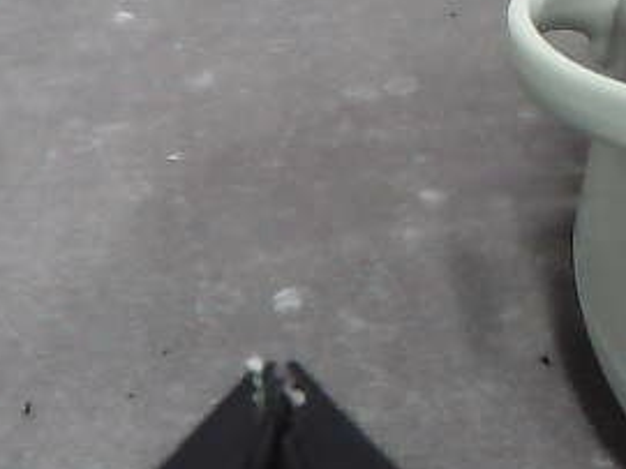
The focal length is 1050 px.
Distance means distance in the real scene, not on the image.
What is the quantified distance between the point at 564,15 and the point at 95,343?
16.8 centimetres

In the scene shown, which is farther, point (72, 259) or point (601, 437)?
point (72, 259)

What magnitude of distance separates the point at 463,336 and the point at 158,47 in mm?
228

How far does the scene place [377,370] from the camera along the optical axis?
12.02 inches

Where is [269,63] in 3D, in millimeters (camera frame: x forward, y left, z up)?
(461, 19, 76)

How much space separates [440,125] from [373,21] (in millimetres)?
101

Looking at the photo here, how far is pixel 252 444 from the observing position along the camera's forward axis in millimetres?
107

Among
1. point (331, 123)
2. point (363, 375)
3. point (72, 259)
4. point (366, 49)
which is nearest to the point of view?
point (363, 375)

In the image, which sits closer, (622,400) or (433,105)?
(622,400)

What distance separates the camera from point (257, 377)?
12.4cm

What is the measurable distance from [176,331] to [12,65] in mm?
201

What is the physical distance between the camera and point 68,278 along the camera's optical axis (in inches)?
13.39

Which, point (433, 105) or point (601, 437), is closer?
point (601, 437)

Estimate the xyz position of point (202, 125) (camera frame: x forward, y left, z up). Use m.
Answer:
(0.418, 0.045, 0.044)

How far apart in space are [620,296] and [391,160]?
0.516ft

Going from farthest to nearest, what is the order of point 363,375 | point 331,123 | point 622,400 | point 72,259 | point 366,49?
1. point 366,49
2. point 331,123
3. point 72,259
4. point 363,375
5. point 622,400

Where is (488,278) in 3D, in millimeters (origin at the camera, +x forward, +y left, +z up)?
(338, -56, -14)

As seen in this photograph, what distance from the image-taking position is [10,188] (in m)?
0.384

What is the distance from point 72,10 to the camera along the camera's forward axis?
51.1 centimetres

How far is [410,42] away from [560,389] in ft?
0.724

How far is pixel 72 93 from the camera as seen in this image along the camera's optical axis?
442mm

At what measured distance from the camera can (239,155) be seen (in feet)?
1.311

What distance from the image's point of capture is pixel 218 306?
12.95 inches
